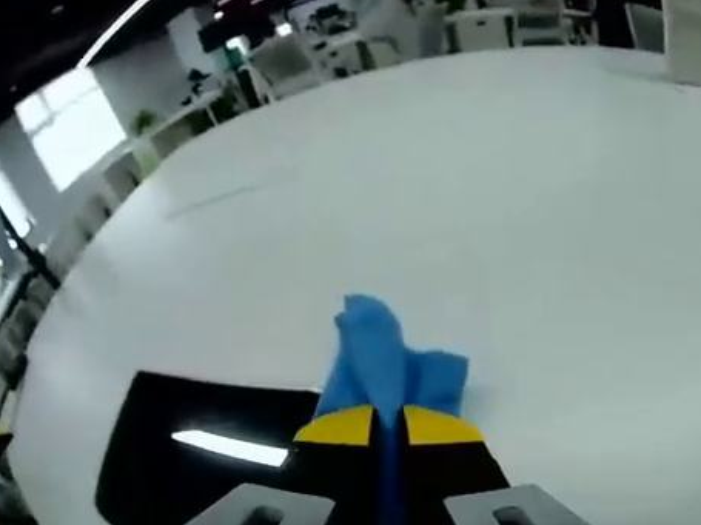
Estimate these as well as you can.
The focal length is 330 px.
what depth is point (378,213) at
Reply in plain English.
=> From the viewpoint of this photo, point (378,213) is 315 millimeters away.
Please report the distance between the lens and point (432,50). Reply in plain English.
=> Point (432,50) lies at roughly 1418 millimeters from the camera.
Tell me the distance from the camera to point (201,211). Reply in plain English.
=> The photo places point (201,211) at a depth of 492 millimeters.
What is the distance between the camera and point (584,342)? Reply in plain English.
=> Looking through the camera, point (584,342) is about 156 millimeters away.
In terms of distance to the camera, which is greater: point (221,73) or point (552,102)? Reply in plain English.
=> Between point (221,73) and point (552,102), the object deeper in the scene is point (221,73).
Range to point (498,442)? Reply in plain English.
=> The scene depth at point (498,442) is 139 millimeters.
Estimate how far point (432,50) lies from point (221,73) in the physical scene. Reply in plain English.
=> The estimated distance from point (432,50) to point (221,73) is 3158 millimeters.
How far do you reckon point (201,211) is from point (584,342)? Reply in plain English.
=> The vector from point (201,211) to point (584,342) has a length of 531 millimeters.
